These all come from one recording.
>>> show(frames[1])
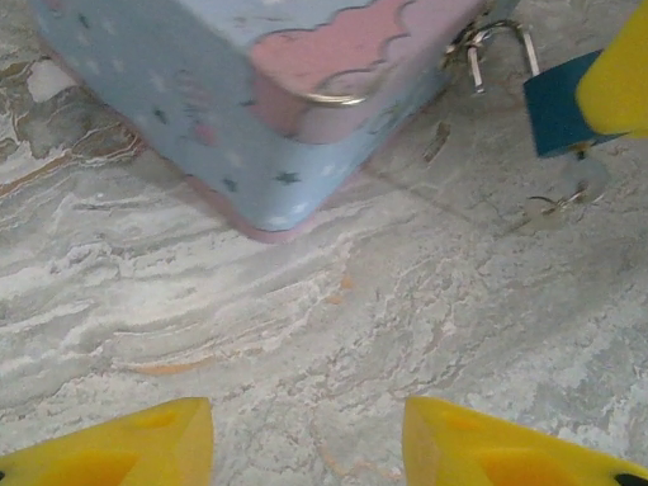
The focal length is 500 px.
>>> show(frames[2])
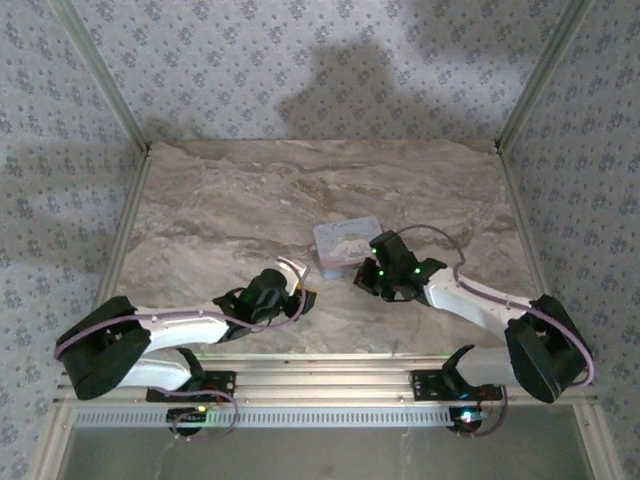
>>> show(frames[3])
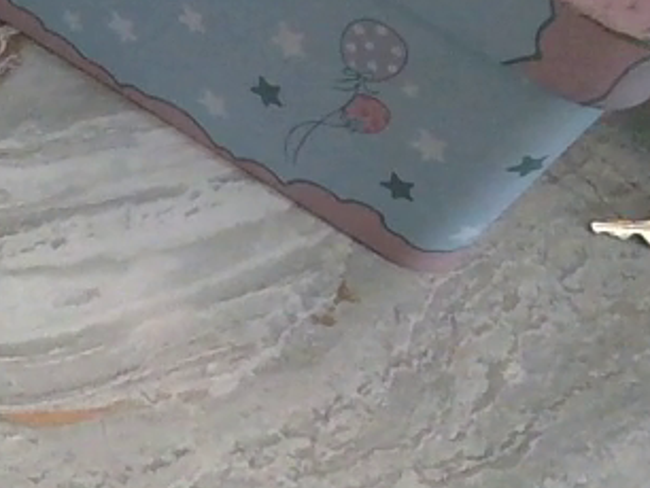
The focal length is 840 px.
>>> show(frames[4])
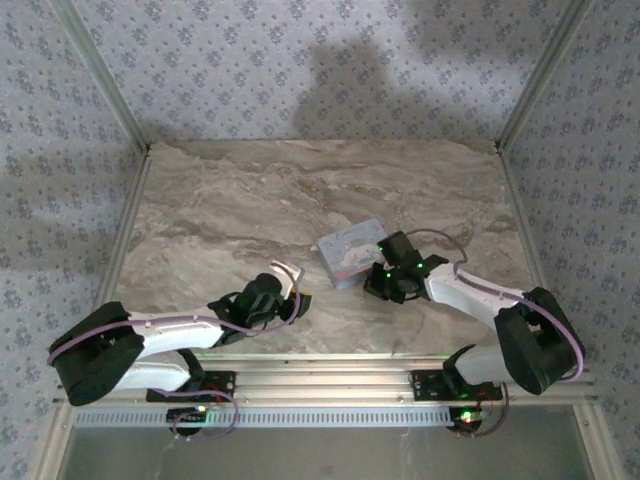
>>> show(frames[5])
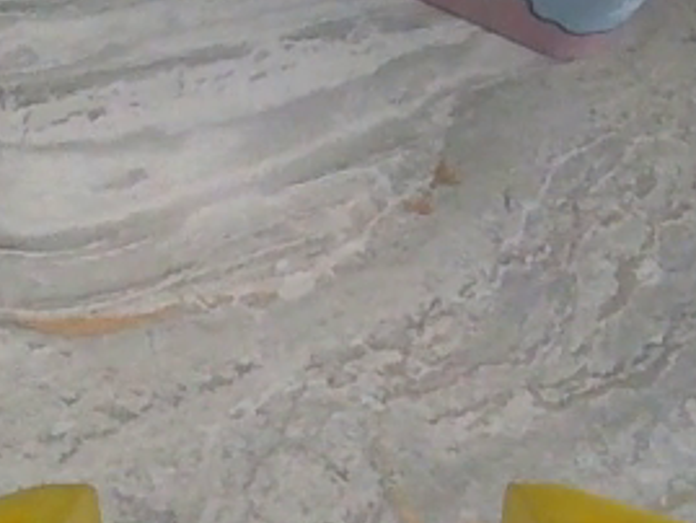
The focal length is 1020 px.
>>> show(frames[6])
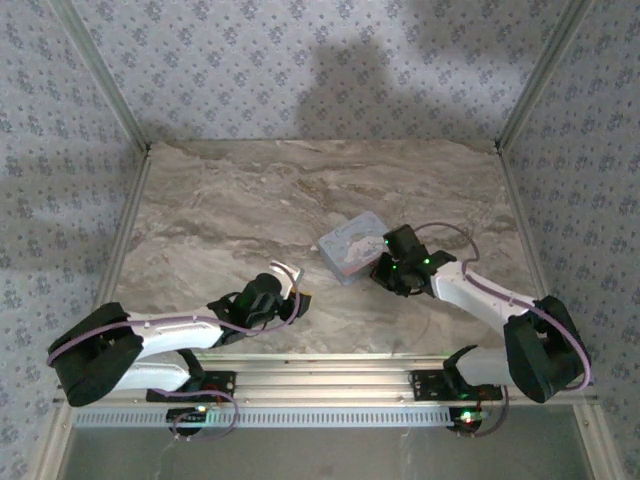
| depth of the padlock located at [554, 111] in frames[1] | 149 millimeters |
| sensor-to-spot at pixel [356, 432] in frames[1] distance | 149 millimeters |
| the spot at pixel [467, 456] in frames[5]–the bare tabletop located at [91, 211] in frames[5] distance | 67 millimeters |
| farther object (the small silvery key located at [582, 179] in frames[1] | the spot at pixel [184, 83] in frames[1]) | the small silvery key located at [582, 179] in frames[1] |
